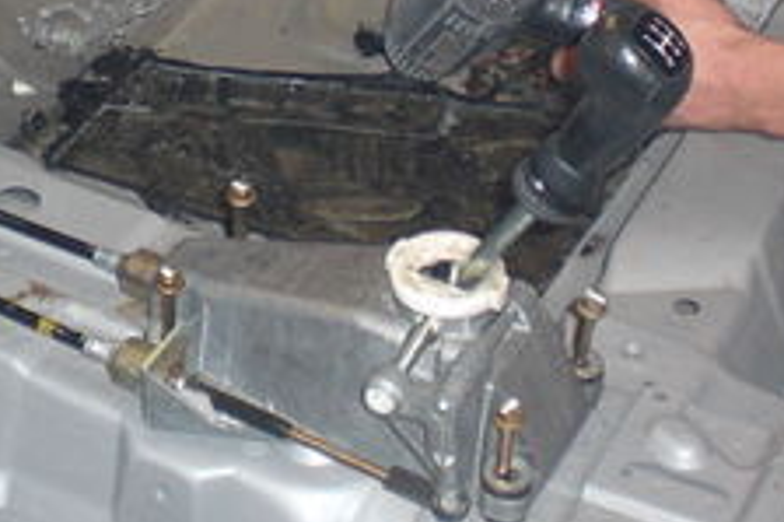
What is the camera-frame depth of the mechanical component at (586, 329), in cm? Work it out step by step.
Edges: (588, 288), (584, 381)
Real size parallel to the image plane ≈ 4.6 cm
Apparent size = √((588 − 584)² + (381 − 288)²) = 93 px
Focal length ≈ 2330 px
Distance from the camera = focal length × real size / apparent size = 2330 × 4.6 / 93 = 115.2 cm
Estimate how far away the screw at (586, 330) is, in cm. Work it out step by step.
Edges: (588, 288), (584, 384)
Real size parallel to the image plane ≈ 4.8 cm
Apparent size = √((588 − 584)² + (384 − 288)²) = 96 px
Distance from the camera = focal length × real size / apparent size = 2330 × 4.8 / 96 = 116.5 cm
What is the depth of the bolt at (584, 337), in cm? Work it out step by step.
Edges: (588, 288), (584, 384)
Real size parallel to the image plane ≈ 4.8 cm
Apparent size = √((588 − 584)² + (384 − 288)²) = 96 px
Distance from the camera = focal length × real size / apparent size = 2330 × 4.8 / 96 = 116.5 cm
